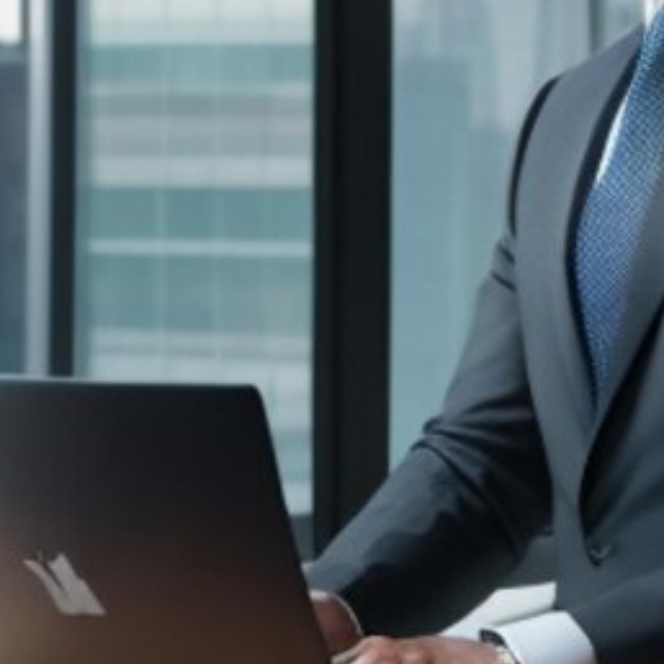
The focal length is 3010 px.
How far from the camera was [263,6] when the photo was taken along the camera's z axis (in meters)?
4.29

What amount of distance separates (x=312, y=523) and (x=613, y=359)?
89.5 inches

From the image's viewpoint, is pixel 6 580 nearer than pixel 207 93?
Yes

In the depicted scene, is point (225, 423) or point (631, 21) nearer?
point (225, 423)

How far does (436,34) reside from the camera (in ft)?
15.0

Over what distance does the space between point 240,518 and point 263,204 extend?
2753mm

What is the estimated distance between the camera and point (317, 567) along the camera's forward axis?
2.21m

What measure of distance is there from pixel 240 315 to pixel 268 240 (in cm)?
12

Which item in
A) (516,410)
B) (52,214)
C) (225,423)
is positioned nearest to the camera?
(225,423)

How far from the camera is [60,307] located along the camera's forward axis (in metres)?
4.01

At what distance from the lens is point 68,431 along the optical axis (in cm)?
163

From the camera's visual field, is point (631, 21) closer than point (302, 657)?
No

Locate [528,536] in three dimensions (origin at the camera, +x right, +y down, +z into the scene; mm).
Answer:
(157, 163, 2393)

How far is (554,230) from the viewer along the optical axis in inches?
89.3

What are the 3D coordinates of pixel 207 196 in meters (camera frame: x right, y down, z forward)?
(-0.18, -0.19, 4.24)

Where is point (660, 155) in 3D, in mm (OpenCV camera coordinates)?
(241, -129, 2197)

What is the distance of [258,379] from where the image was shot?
14.1 ft

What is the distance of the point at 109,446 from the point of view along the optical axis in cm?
161

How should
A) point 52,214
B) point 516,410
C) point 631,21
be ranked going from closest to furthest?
1. point 516,410
2. point 52,214
3. point 631,21

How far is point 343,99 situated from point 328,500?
58 centimetres

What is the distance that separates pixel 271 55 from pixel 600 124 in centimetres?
202

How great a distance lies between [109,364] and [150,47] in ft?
1.43

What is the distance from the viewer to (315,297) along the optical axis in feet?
14.3
